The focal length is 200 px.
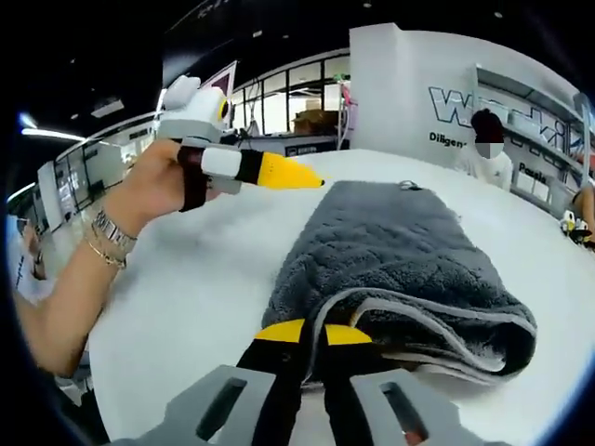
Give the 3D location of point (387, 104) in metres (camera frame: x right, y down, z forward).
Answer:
(1.048, -1.681, 2.041)

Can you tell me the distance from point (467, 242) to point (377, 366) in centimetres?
17.6

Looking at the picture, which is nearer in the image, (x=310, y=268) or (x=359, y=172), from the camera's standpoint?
(x=310, y=268)

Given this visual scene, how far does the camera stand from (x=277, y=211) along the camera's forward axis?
0.287 metres

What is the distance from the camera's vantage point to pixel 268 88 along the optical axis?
397.4 centimetres

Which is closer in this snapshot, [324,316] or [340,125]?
[324,316]

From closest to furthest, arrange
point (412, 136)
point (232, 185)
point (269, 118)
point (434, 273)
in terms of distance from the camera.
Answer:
point (434, 273) < point (232, 185) < point (412, 136) < point (269, 118)

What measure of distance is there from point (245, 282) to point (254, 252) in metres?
0.045

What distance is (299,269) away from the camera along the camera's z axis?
0.473ft

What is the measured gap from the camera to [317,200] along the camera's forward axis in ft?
1.069

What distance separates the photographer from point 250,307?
0.138 m

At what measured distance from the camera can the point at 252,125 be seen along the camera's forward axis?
102.43 inches

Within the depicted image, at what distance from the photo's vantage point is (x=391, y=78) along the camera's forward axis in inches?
71.50

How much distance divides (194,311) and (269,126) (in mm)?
5246

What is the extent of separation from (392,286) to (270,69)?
5.283 metres

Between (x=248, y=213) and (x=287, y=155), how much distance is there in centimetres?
207.3

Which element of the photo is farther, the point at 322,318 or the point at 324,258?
the point at 324,258

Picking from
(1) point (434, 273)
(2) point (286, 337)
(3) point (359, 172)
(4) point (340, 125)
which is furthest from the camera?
(4) point (340, 125)

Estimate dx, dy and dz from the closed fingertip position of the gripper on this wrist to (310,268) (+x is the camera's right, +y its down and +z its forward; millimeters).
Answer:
(-9, -29, 17)

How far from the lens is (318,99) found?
3.337 metres

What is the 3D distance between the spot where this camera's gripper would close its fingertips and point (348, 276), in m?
0.030

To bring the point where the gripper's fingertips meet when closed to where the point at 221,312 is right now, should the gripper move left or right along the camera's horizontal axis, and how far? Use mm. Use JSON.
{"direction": "left", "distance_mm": 77}

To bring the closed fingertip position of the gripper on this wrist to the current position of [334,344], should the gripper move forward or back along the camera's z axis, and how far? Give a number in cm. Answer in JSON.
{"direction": "back", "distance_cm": 4.6}

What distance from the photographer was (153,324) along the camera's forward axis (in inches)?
4.33

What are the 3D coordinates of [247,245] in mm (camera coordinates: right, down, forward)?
(-66, 15, 210)

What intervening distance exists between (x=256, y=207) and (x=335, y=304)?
228 millimetres

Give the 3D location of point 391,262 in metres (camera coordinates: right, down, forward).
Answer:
(0.063, 0.023, 0.138)
